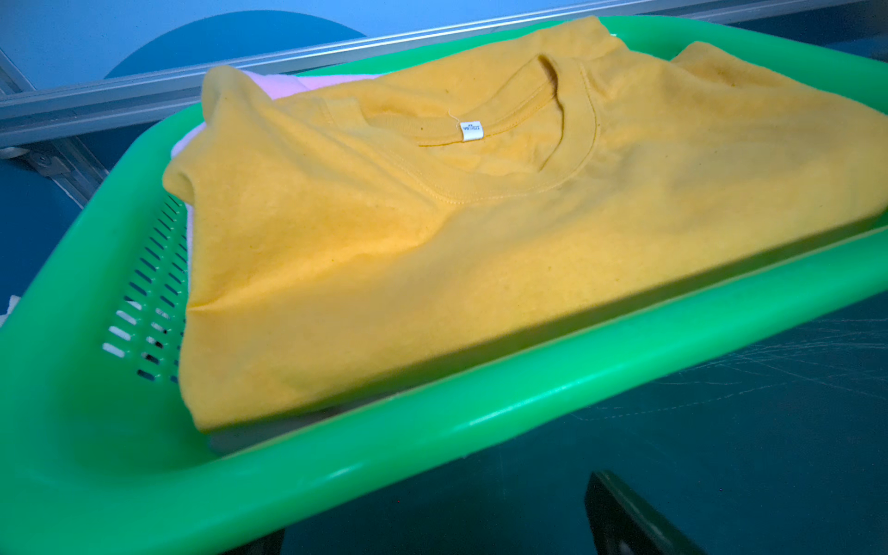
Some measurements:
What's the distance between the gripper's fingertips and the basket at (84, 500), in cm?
8.3 centimeters, roughly.
